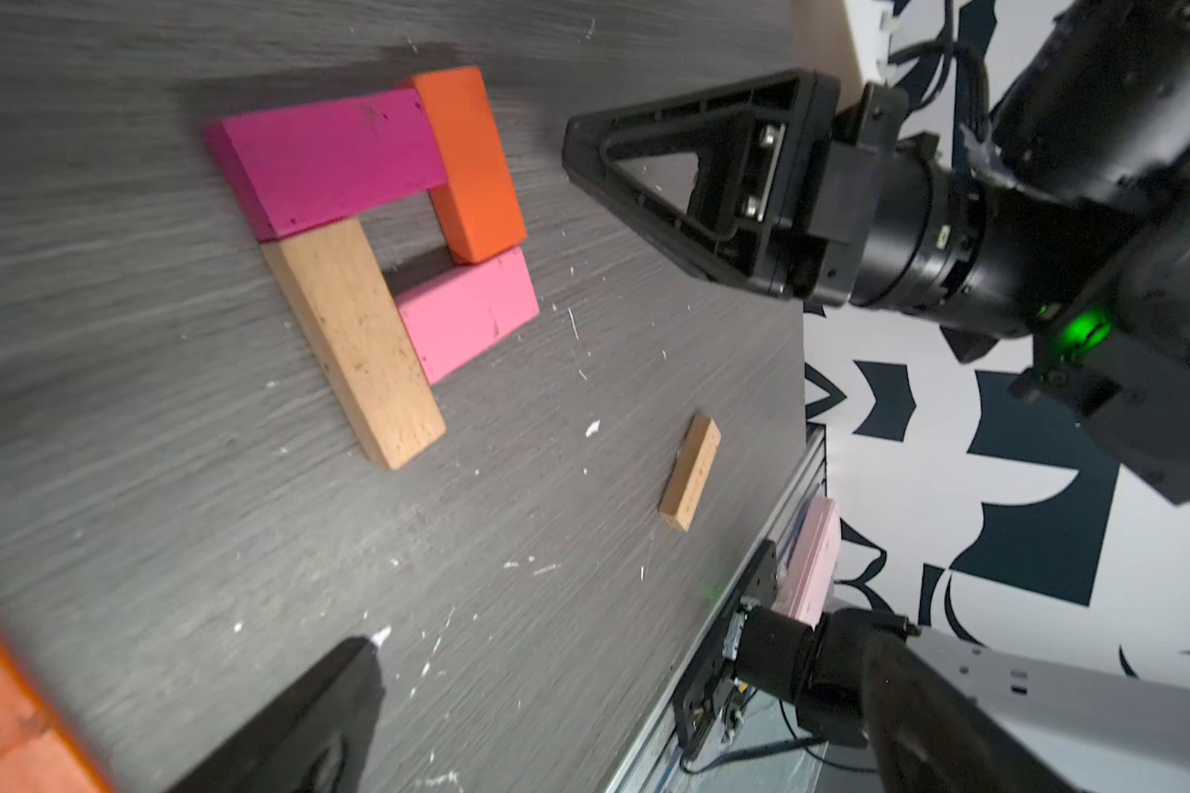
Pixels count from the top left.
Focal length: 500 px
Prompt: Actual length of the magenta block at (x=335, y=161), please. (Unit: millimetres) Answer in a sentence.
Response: Taking its longest dimension, the magenta block at (x=335, y=161) measures about 62 mm.

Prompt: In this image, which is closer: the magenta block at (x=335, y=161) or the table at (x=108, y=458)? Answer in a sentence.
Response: Of the magenta block at (x=335, y=161) and the table at (x=108, y=458), the shallower in depth is the table.

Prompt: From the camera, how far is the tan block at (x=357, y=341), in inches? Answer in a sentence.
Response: Relative to the camera, the tan block at (x=357, y=341) sits at a depth of 6.2 in.

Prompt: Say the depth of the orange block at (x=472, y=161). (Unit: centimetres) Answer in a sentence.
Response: The camera is separated from the orange block at (x=472, y=161) by 18.6 cm.

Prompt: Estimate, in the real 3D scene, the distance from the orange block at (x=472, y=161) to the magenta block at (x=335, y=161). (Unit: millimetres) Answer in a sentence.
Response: The estimated distance from the magenta block at (x=335, y=161) to the orange block at (x=472, y=161) is 52 mm.

